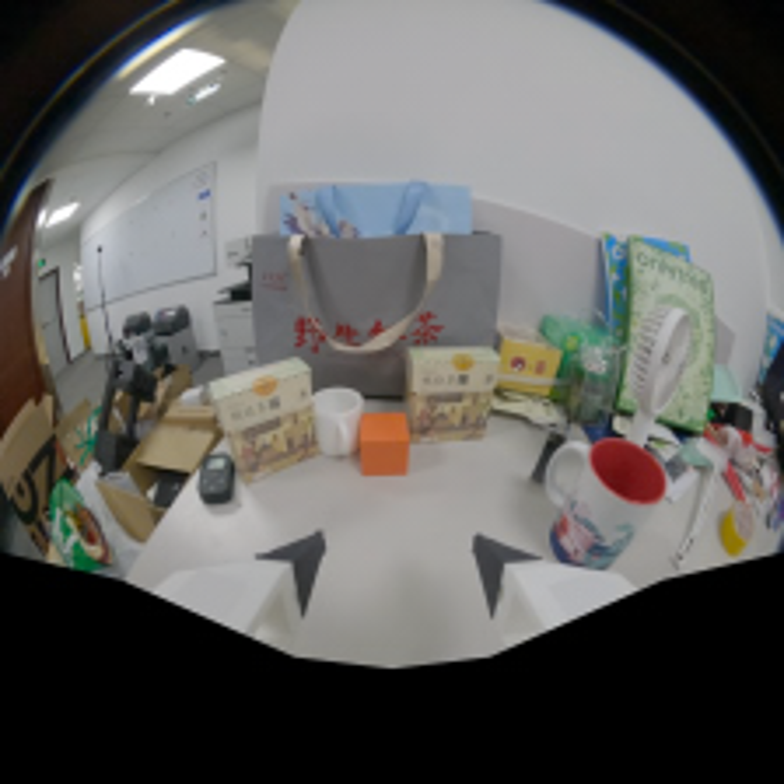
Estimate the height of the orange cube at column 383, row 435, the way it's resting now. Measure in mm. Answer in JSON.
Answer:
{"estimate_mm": 50}
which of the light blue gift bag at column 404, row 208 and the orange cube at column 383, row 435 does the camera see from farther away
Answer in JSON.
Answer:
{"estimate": "light blue gift bag"}
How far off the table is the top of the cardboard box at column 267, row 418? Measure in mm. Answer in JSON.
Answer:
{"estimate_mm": 113}
